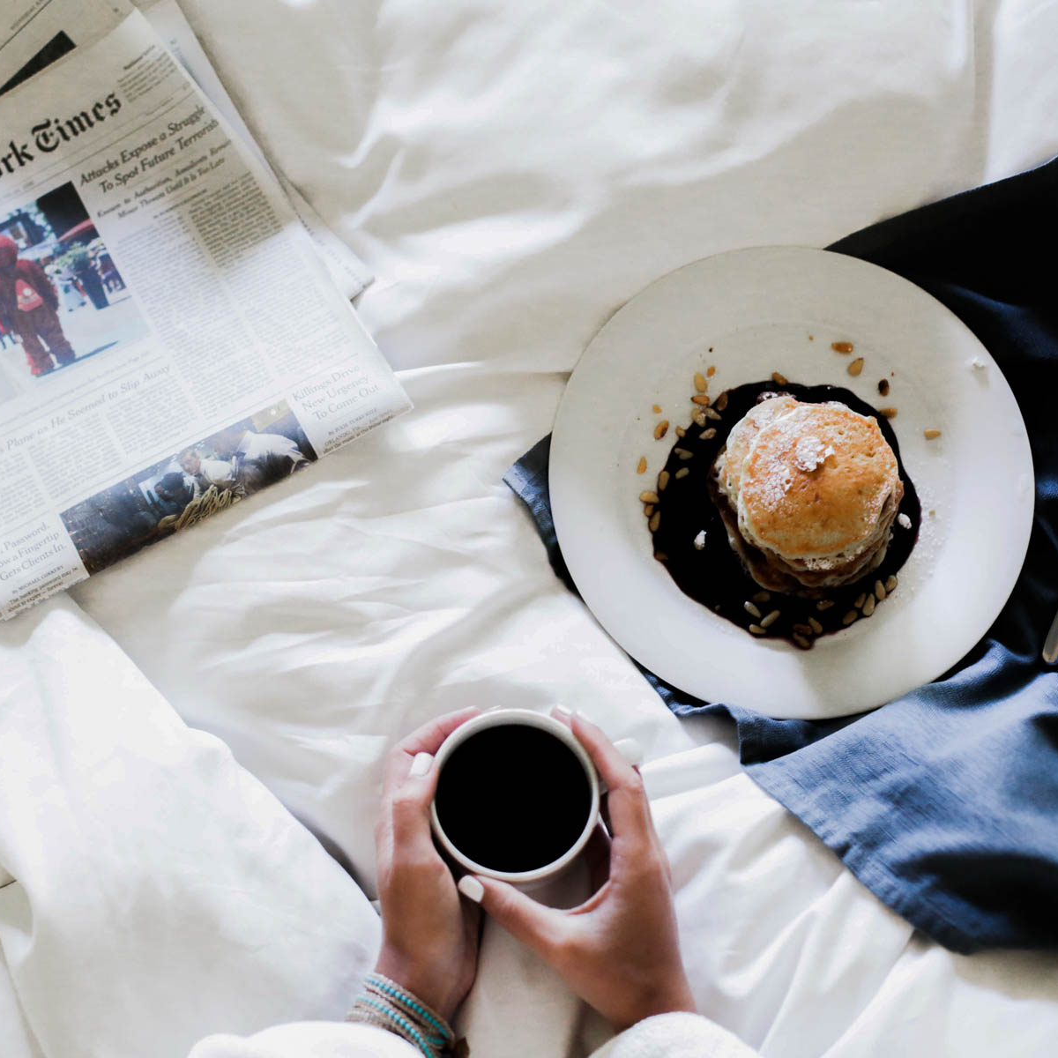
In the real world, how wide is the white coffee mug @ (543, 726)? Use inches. Looks like 3.2 inches.
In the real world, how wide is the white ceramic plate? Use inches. Looks like 10.7 inches.
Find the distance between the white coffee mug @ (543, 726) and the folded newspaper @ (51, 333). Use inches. It's about 14.3 inches.
